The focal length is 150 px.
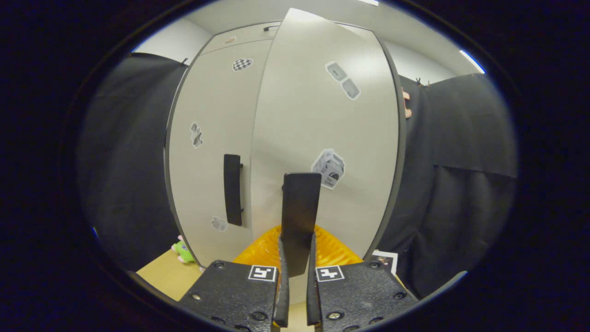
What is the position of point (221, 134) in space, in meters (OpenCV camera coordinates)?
(-0.144, -0.077, 0.253)

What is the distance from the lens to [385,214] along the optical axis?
0.258 m

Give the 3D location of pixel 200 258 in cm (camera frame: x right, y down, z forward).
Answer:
(-32.6, 34.5, 33.4)

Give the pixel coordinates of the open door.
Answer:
(322, 115)

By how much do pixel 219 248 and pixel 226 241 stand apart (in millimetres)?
51

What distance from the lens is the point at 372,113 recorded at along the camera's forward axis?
209 mm

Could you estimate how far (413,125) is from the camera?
0.718m

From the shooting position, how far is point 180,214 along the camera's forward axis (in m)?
0.294

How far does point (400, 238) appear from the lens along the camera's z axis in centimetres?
83.0

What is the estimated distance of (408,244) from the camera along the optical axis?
83.1 cm

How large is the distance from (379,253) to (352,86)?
852mm

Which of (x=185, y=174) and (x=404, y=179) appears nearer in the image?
(x=185, y=174)

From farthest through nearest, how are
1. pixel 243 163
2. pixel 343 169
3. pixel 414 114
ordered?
pixel 414 114, pixel 243 163, pixel 343 169

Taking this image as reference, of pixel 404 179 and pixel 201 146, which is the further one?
pixel 404 179

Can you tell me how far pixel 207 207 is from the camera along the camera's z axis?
0.283 meters

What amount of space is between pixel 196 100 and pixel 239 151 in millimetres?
185

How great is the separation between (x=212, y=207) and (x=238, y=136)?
0.605ft

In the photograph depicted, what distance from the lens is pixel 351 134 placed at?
0.206 m
